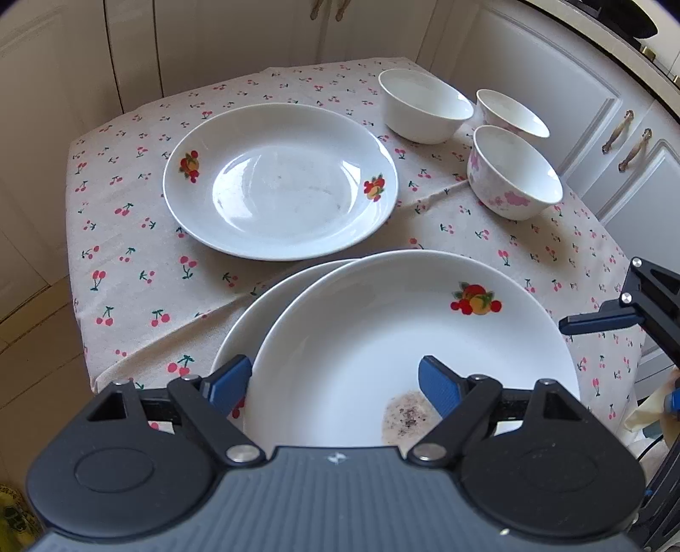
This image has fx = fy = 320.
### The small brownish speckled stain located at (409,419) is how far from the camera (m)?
0.149 m

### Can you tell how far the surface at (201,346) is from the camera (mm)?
179 mm

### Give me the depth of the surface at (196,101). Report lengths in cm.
30.1 cm

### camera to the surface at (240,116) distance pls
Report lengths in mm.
250 mm

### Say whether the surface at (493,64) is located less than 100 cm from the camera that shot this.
yes

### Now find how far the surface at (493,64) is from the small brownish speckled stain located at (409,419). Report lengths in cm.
89.5 cm

